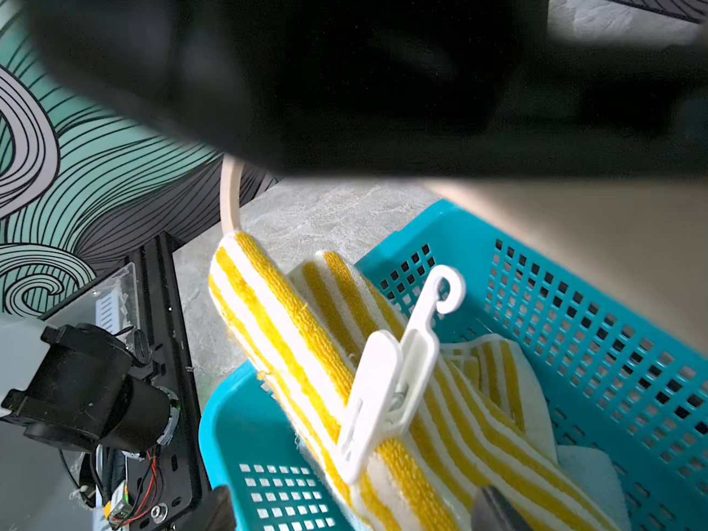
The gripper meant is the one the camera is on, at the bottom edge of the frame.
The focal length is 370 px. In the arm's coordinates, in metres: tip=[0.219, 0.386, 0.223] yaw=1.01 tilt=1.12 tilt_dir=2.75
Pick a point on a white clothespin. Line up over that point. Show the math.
White clothespin: at (391, 385)
Spot straight below the gripper: (379, 525)
Error right in the image ~ 0.013 m
Error up in the image ~ 0.030 m
Image right, in the arm's axes = (cos(yaw), sin(yaw)) = (cos(1.01), sin(1.01)) = (0.532, 0.847)
Image up, in the arm's axes = (-sin(yaw), cos(yaw)) = (-0.847, 0.532)
Move = error right * image right + error up * image up = 0.013 * (0.532, 0.847) + 0.030 * (-0.847, 0.532) = (-0.018, 0.027) m
Target = tip + move = (0.219, 0.386) + (-0.018, 0.027) = (0.201, 0.413) m
Length of the move = sqrt((-0.018)**2 + 0.027**2) = 0.032 m
Lined up before the move (within 0.02 m)? 0.032 >= 0.02, so no
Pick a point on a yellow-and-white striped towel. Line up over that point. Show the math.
Yellow-and-white striped towel: at (278, 327)
Spot straight below the gripper: (379, 525)
Error right in the image ~ -0.037 m
Error up in the image ~ 0.066 m
Image right, in the arm's axes = (cos(yaw), sin(yaw)) = (cos(1.01), sin(1.01)) = (0.532, 0.847)
Image up, in the arm's axes = (-sin(yaw), cos(yaw)) = (-0.847, 0.532)
Move = error right * image right + error up * image up = -0.037 * (0.532, 0.847) + 0.066 * (-0.847, 0.532) = (-0.076, 0.004) m
Target = tip + move = (0.219, 0.386) + (-0.076, 0.004) = (0.143, 0.390) m
Length of the move = sqrt((-0.076)**2 + 0.004**2) = 0.076 m
Lined up before the move (within 0.02 m)? 0.076 >= 0.02, so no
